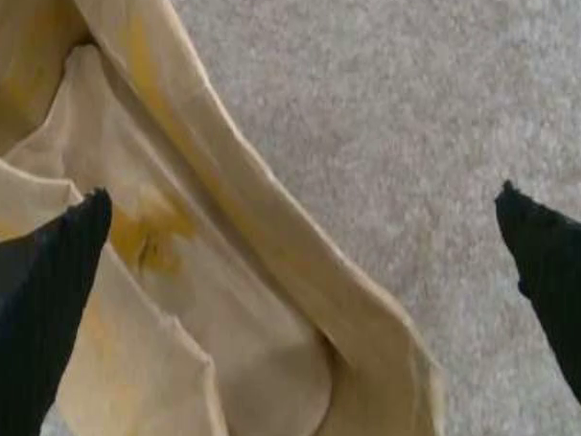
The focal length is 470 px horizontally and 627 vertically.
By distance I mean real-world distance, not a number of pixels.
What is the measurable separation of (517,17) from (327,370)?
145 mm

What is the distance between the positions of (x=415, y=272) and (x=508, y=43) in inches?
3.48

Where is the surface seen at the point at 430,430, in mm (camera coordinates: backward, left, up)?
(-127, -37, -42)

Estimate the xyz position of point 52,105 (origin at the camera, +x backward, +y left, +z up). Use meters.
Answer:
(-0.185, 0.097, 0.034)

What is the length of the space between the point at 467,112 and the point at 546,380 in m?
0.093

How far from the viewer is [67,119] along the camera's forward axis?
188 millimetres

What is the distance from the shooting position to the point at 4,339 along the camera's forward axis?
2.93 inches

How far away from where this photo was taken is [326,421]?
18.7 cm

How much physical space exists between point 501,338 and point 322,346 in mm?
79

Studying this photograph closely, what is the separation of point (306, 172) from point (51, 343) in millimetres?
130

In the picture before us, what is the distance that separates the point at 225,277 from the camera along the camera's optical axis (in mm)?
192

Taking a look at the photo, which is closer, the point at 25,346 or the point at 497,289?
the point at 25,346

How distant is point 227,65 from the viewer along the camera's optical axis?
203 millimetres

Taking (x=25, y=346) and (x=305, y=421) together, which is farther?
(x=305, y=421)

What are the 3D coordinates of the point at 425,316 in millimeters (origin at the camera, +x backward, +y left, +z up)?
(-203, -57, -32)

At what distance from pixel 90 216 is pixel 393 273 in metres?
0.133

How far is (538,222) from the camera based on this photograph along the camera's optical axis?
0.111 meters

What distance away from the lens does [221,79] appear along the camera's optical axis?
0.666 ft

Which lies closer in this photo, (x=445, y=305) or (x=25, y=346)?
(x=25, y=346)

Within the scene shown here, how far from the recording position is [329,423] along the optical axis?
0.612 feet

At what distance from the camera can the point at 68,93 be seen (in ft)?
0.614
